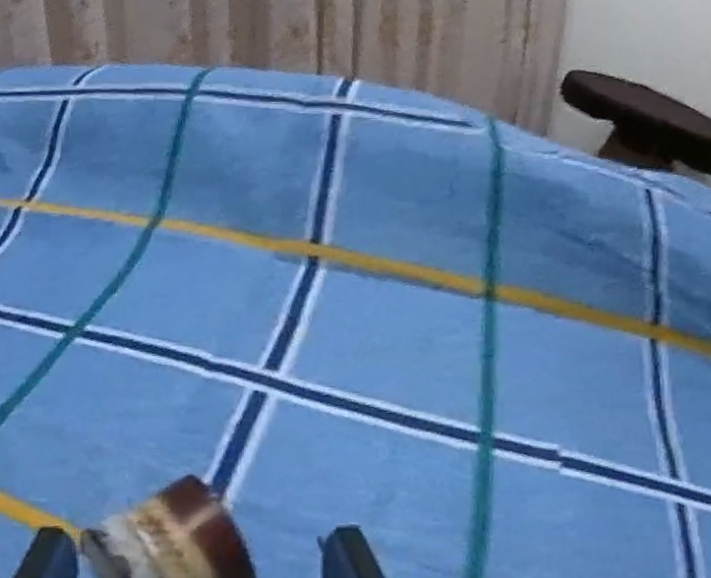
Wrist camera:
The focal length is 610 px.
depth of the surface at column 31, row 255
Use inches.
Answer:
About 10 in from the camera.
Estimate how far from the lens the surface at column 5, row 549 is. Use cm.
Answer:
13 cm, roughly.
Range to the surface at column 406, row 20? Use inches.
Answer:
The surface at column 406, row 20 sits about 62 in away.
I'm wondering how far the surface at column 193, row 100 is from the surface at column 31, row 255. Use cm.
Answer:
I get 11 cm.
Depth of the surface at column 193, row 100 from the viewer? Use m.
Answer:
Maybe 0.29 m.
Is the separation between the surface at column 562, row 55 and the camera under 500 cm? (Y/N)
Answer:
Y
